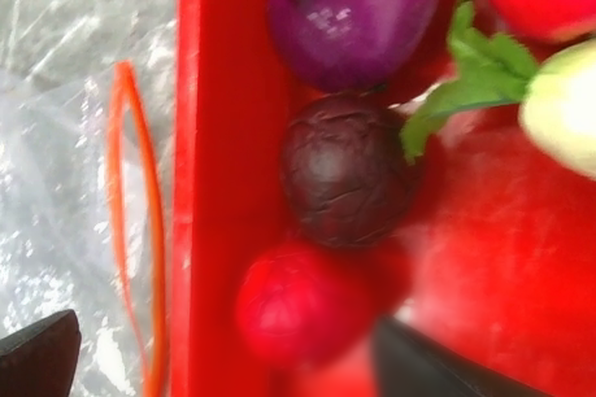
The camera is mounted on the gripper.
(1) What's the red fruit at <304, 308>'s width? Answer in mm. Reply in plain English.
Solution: Around 66 millimeters, I'd say.
